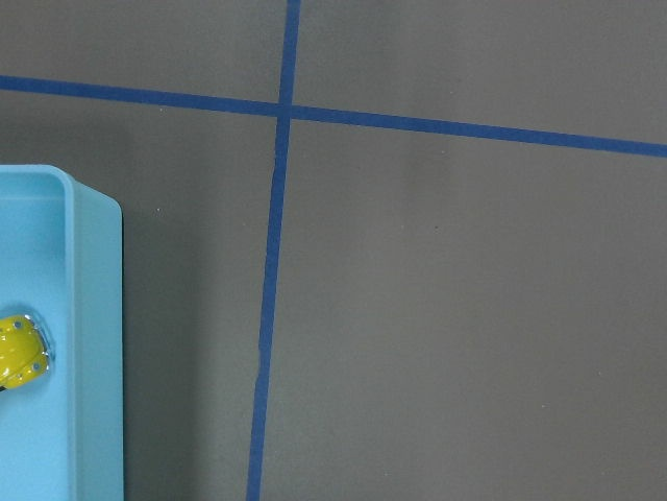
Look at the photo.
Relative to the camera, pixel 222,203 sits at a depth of 36.6 cm.
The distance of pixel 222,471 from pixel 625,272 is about 36.3 cm.
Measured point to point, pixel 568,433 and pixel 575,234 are 16.5 cm apart.
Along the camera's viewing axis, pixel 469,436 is 39.1 cm out.
